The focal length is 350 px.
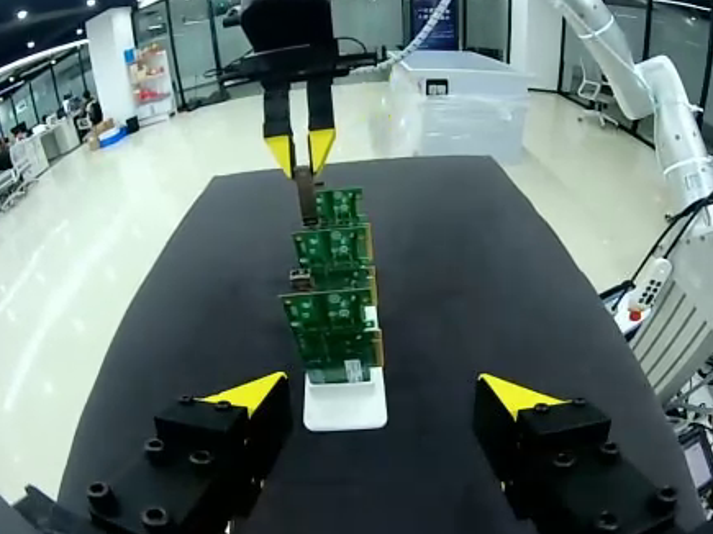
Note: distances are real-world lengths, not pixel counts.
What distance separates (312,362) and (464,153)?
2.39m

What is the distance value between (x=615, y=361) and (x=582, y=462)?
1.169ft

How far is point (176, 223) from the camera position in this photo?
2.23 metres

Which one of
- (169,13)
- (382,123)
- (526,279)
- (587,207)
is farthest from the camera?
(169,13)

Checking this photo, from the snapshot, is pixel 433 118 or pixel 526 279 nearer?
pixel 526 279

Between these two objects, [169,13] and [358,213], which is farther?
[169,13]

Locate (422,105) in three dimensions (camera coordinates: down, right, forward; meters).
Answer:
(-1.076, 0.420, 2.094)

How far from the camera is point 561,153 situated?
2.74 metres

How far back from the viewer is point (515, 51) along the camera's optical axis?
161.85 inches

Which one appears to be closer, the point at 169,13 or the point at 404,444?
the point at 404,444

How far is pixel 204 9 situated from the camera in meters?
3.99

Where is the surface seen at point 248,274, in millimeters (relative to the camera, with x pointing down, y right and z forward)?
(12, -162, 498)

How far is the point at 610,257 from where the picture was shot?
1572 millimetres

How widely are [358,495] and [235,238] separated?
45.7 cm

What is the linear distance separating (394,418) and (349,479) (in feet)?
0.25

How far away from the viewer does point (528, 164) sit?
99.82 inches

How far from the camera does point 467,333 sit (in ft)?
1.25

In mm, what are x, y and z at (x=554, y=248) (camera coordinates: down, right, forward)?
(-28, 313, 483)

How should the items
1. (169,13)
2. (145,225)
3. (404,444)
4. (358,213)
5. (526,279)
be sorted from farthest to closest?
(169,13) > (145,225) > (526,279) > (358,213) > (404,444)

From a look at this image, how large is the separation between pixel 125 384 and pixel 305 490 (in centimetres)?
26.5

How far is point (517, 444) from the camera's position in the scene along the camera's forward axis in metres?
0.08

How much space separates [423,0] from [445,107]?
307.7 centimetres

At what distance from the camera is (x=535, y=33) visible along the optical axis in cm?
372.7
